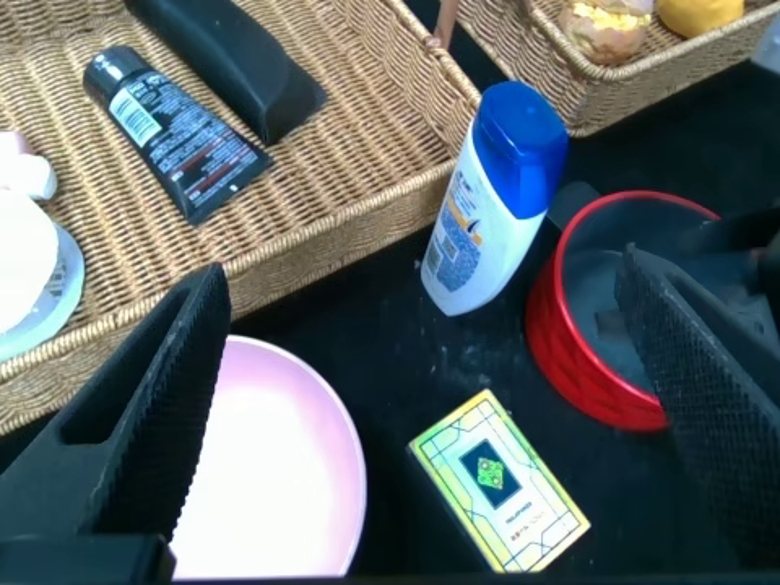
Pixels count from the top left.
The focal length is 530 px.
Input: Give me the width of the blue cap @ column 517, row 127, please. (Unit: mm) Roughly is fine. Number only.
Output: 38
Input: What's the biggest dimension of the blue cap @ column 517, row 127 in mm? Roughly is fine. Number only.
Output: 56
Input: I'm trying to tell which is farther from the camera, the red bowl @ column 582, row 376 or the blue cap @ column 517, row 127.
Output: red bowl
